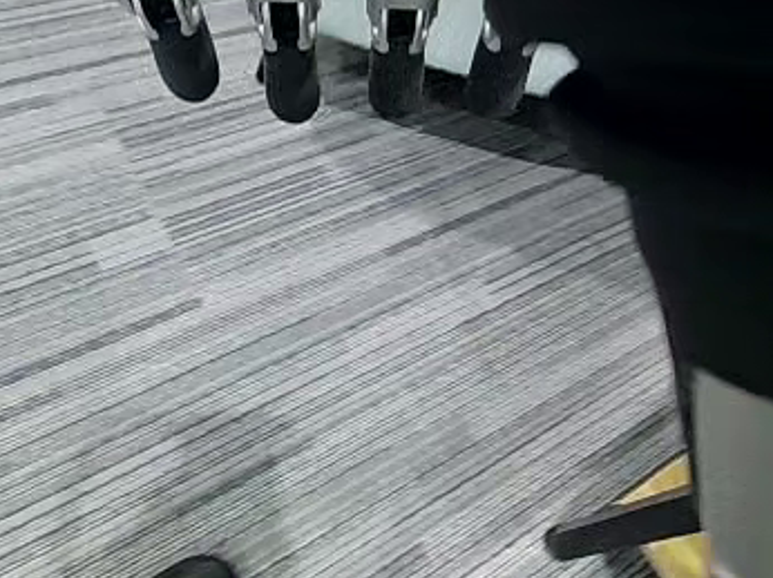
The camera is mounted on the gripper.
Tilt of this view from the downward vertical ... 30°
